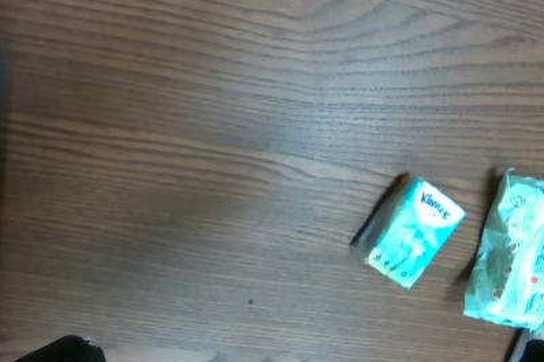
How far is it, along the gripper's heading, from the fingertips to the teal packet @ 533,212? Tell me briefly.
About 23.3 cm.
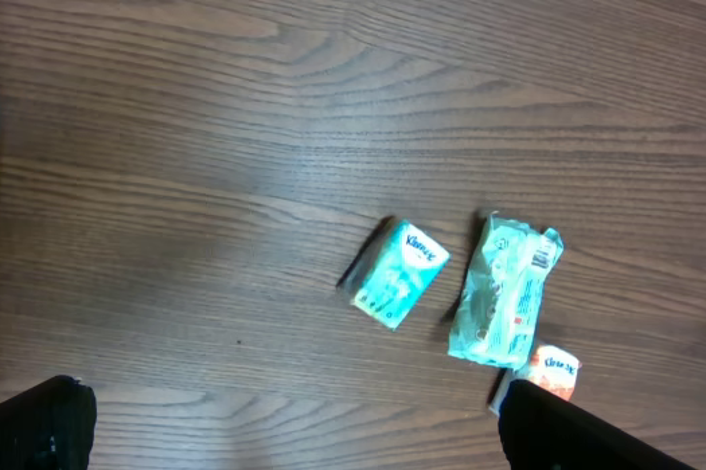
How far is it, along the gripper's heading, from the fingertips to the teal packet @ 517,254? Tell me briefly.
About 23.3 cm.
